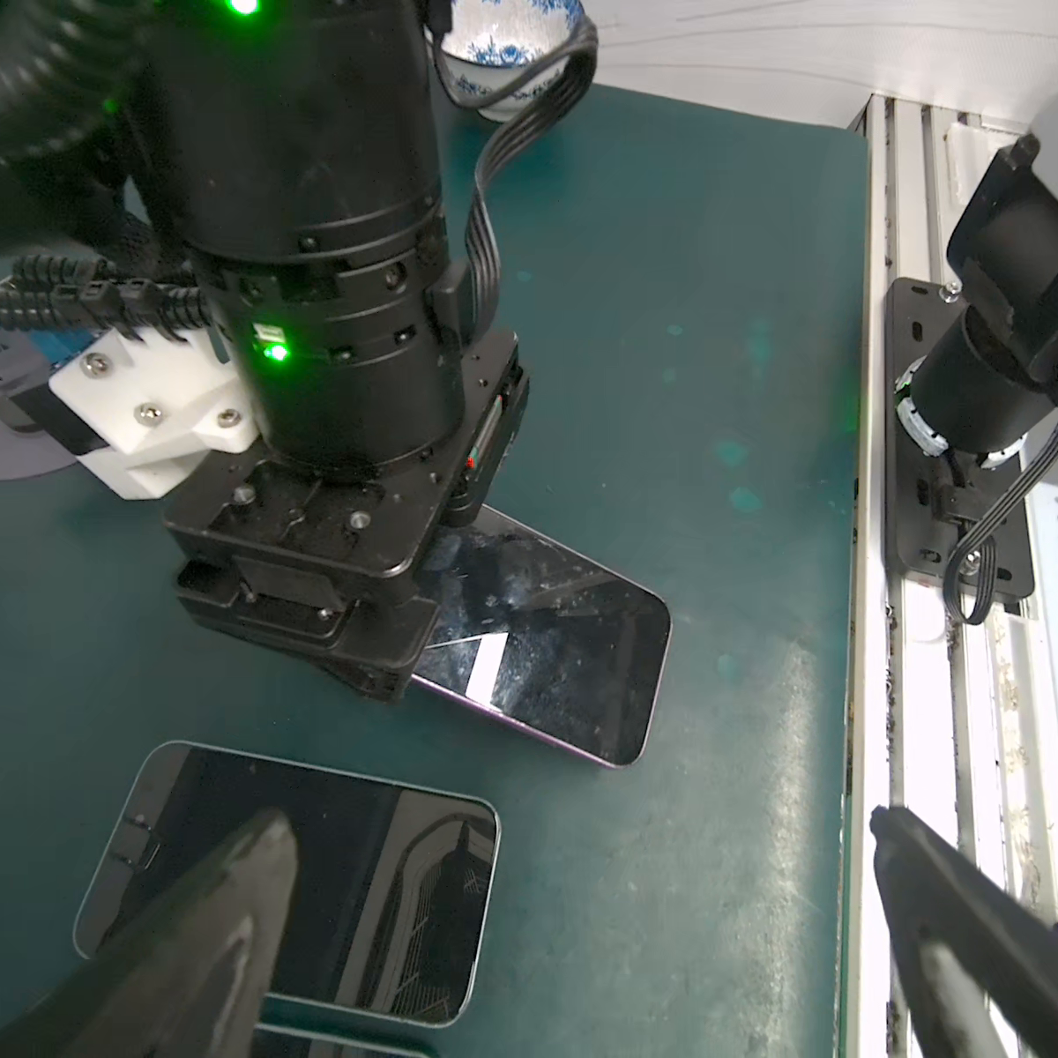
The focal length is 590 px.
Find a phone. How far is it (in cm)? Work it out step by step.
Location: (547, 644)
Edge pixels: (503, 721), (578, 554)
Size in pixels = √((578 − 503)² + (721 − 554)²) = 183 px
Actual size ≈ 6.9 cm
Distance = focal length × actual size ÷ size in pixels = 590 × 6.9 ÷ 183 = 22.2 cm
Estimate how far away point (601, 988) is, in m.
0.22
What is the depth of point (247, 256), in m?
0.11
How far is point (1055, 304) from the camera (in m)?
0.23
